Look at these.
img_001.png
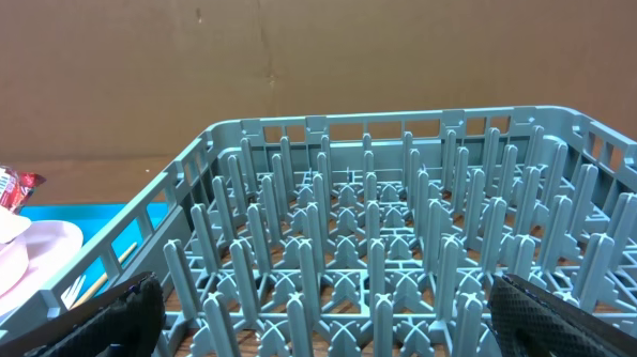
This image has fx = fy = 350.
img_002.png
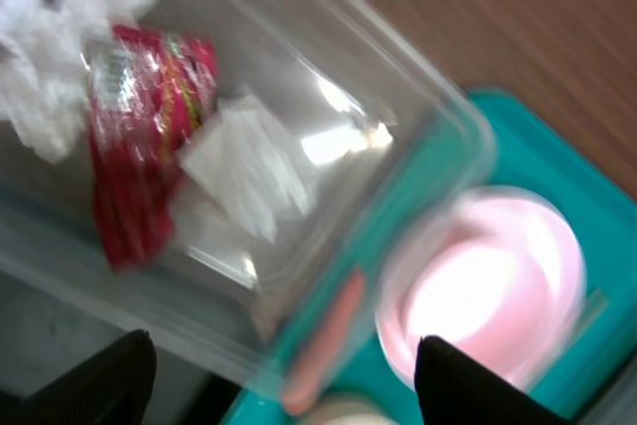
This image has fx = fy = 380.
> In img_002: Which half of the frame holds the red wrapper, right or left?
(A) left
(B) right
A
